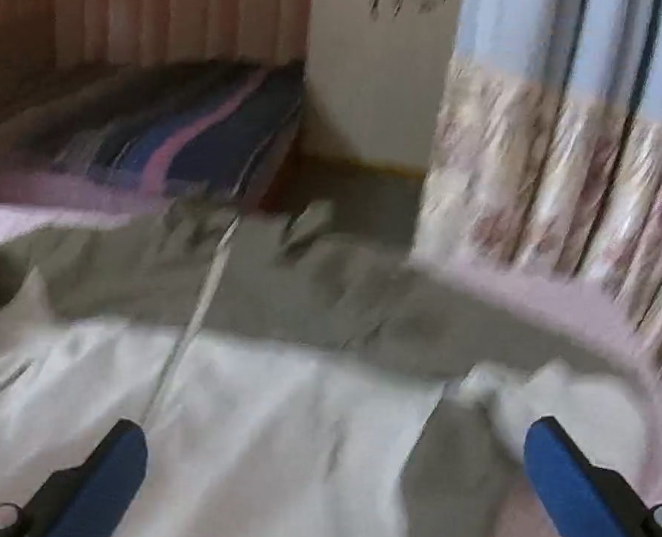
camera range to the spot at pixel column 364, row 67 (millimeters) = 2381
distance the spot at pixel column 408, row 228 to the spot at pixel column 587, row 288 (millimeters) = 1690
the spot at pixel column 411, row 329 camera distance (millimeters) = 361
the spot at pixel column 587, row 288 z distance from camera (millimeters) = 520
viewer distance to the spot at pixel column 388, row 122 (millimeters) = 2541
